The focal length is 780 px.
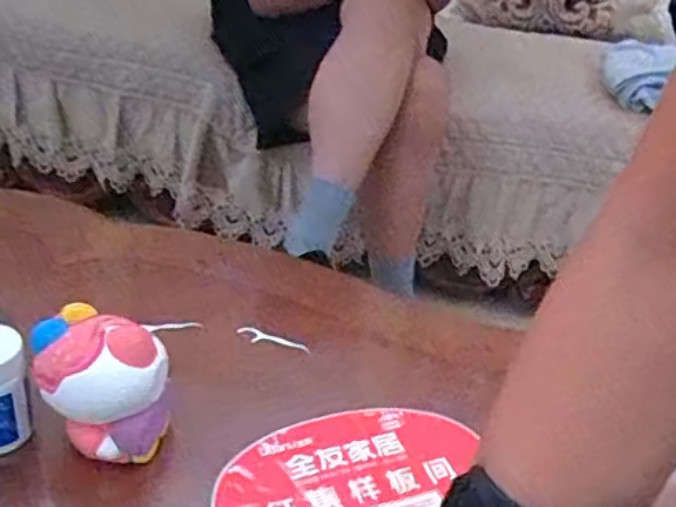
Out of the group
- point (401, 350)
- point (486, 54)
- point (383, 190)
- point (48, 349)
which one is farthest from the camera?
point (486, 54)

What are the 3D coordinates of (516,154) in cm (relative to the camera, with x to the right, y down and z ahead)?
(32.7, -18.0, 142.9)

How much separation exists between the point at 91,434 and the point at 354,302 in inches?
12.96

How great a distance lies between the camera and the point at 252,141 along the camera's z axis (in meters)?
1.512

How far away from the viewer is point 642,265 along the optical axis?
27.7 cm

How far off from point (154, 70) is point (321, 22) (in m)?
0.352

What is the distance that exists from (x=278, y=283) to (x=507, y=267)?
819mm

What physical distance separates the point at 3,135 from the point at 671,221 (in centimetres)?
172.2

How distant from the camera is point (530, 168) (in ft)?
4.623

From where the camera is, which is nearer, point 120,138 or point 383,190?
point 383,190

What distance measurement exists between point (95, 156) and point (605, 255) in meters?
1.536

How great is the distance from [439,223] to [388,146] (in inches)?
9.17

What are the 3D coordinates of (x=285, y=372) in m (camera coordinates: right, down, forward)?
(-0.050, 0.113, 0.739)

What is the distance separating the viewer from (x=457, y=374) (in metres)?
0.743

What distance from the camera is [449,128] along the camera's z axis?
1439mm

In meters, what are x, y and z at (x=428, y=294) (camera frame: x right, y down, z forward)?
(0.180, 0.081, 1.549)

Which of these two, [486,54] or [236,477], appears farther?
[486,54]

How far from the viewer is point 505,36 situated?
1696 millimetres

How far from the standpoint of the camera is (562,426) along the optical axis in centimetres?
28.3

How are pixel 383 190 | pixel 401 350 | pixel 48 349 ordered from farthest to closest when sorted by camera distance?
pixel 383 190, pixel 401 350, pixel 48 349

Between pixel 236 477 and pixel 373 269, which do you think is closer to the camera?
pixel 236 477

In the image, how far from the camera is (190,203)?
1570mm

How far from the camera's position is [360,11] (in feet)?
3.988
